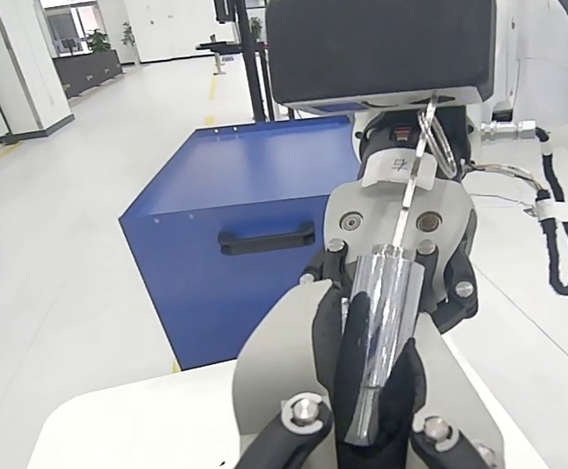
Could you estimate how far the surface at (122, 137) is from the camera?
roughly 17.3 feet
The surface at (440, 271) is how far from the camera?
roughly 0.6 feet
If I drew a straight line from the surface at (518, 270) to the surface at (440, 271), how long would it be?
roughly 6.6 feet
Any idea how far the surface at (403, 46) is from the surface at (118, 296)?
roughly 7.4 feet
I want to know how far the surface at (40, 199) is from the surface at (43, 89).
roughly 8.4 feet
Of the surface at (40, 199) and the surface at (518, 270), is the latter farther from the camera? Write 1 for yes and 0 for no.
0
distance from camera to the surface at (403, 46)?
roughly 0.4 feet
